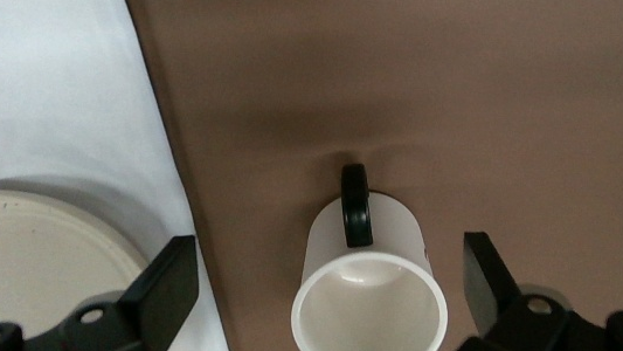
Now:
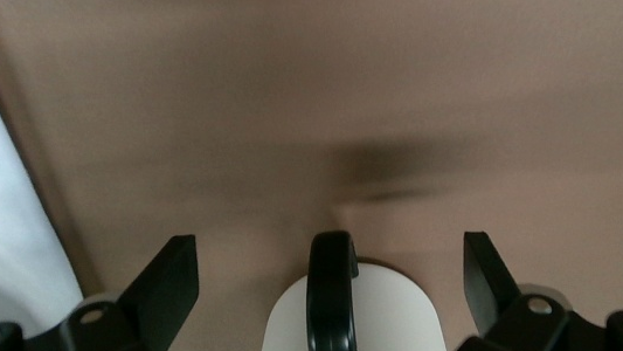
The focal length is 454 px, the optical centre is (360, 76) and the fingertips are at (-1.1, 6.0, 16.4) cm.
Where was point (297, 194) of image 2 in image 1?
[331, 144]
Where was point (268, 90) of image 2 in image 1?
[313, 73]
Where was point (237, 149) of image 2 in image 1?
[292, 111]
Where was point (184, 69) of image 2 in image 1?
[259, 58]
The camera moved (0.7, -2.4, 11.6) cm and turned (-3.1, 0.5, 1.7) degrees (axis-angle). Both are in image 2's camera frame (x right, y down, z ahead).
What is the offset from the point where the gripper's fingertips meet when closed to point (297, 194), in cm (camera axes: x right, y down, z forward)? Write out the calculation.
In image 1: (331, 144)
Lens distortion: small
Corrected for the turn = (331, 144) rotated by (3.1, -0.5, -1.7) degrees = (329, 120)
Shift in y = 120 - 194 = -74 px
Pixels from centre = 120 - 76 = 44 px
Depth = (focal length * move down - pixels from centre * move ahead) / shift = (454 * (-2.4) - 44 * 11.6) / (-74) = (-1089.6 - 510.4) / (-74) = -1600 / (-74) = 21.6 cm
Right of the camera = (x - centre x) * depth / focal length = (297 - 360) * 21.6 / 454 = -3.0 cm
Down from the camera = (y - centre y) * depth / focal length = (194 - 76) * 21.6 / 454 = 5.6 cm
From the fingertips = (right, down, depth) - fingertips = (-3.0, 5.6, 21.6) - (-1.1, 6.0, 16.4) = (-1.9, -0.4, 5.2) cm
Is that point where the fingertips would close? no
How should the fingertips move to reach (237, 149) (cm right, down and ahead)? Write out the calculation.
In image 1: (292, 111)
Lens distortion: small
Corrected for the turn = (292, 111) rotated by (3.1, -0.5, -1.7) degrees = (289, 88)
Shift in y = 88 - 149 = -61 px
Pixels from centre = 88 - 76 = 12 px
Depth = (focal length * move down - pixels from centre * move ahead) / shift = (454 * (-2.4) - 12 * 11.6) / (-61) = (-1089.6 - 139.2) / (-61) = -1228.8 / (-61) = 20.1 cm
Right of the camera = (x - centre x) * depth / focal length = (237 - 360) * 20.1 / 454 = -5.4 cm
Down from the camera = (y - centre y) * depth / focal length = (149 - 76) * 20.1 / 454 = 3.2 cm
From the fingertips = (right, down, depth) - fingertips = (-5.4, 3.2, 20.1) - (-1.1, 6.0, 16.4) = (-4.3, -2.8, 3.7) cm
Is that point where the fingertips would close? no
